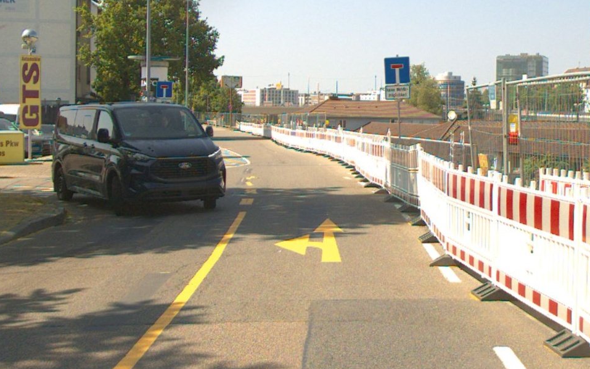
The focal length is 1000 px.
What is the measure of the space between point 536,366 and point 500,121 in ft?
18.5

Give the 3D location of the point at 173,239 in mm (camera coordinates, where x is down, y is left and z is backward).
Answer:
(741, 1712, -14301)

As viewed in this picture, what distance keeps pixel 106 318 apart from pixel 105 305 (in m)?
0.76

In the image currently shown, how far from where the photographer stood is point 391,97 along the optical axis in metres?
23.2

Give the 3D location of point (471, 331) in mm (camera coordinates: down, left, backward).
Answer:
(1061, -1340, -7557)

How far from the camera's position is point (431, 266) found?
432 inches

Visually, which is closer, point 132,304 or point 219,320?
point 219,320

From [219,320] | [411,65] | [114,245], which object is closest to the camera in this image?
[219,320]

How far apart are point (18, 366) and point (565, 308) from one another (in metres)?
3.89

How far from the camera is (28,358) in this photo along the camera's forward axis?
7.09 m

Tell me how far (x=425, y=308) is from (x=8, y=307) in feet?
12.4

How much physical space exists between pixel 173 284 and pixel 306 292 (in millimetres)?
1539

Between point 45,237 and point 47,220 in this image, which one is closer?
point 45,237

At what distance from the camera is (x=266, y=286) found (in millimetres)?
9979

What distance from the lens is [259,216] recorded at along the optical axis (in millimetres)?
17003

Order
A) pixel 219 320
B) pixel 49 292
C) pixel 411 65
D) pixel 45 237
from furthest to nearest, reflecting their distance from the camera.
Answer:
pixel 411 65, pixel 45 237, pixel 49 292, pixel 219 320

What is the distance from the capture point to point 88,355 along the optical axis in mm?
7019

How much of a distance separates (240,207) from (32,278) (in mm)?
8075

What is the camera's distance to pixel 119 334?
777 centimetres

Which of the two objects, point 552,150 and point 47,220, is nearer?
point 552,150

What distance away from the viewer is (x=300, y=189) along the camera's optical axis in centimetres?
2345

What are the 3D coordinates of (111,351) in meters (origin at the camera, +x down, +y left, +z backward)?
(1.12, 1.29, -7.24)

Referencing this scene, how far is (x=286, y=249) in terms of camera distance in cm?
1282
